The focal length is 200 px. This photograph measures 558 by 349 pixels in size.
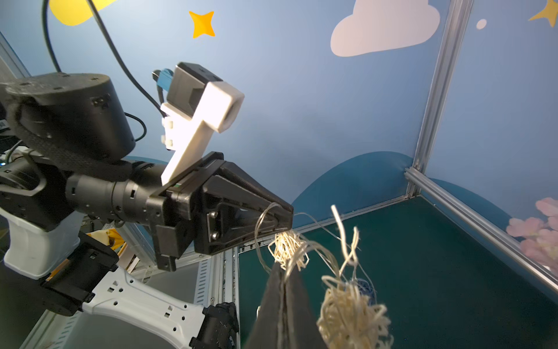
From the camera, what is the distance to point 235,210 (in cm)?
19.1

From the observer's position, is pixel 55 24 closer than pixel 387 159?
Yes

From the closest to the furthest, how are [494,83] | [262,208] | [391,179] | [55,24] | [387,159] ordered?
[262,208], [55,24], [494,83], [387,159], [391,179]

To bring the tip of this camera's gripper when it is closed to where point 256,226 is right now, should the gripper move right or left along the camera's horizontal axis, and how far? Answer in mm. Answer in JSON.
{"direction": "left", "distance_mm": 25}

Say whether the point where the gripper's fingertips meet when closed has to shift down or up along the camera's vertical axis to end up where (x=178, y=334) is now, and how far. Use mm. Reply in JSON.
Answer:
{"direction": "down", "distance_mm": 231}

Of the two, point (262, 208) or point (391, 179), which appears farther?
point (391, 179)

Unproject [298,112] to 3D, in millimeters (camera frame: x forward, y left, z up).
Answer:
(570, -57, 141)

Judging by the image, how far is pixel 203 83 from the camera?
0.14 meters

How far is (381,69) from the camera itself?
565mm

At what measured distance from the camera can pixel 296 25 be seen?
465 mm

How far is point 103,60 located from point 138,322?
48.7 centimetres

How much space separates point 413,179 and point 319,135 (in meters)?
0.44

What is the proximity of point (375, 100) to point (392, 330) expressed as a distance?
570 millimetres

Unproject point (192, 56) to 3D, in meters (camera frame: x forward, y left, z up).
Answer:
(0.448, 0.199, 0.231)

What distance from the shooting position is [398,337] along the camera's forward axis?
17.64 inches

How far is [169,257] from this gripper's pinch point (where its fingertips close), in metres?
0.11

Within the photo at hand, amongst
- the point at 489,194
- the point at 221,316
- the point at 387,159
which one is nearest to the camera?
the point at 221,316

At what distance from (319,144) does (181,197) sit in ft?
1.77

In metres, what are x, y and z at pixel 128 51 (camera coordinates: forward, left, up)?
(0.419, 0.325, 0.226)

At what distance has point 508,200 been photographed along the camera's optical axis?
519 mm

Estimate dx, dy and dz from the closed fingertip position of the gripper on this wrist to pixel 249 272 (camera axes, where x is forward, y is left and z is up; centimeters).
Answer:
(53.4, 10.0, -27.1)

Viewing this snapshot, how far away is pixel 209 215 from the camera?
16.5cm

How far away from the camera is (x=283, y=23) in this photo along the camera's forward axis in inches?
17.98

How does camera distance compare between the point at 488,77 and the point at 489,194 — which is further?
the point at 489,194

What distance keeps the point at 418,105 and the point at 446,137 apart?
0.14 m

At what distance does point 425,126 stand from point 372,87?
0.27 m

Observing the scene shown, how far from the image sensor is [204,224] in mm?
168
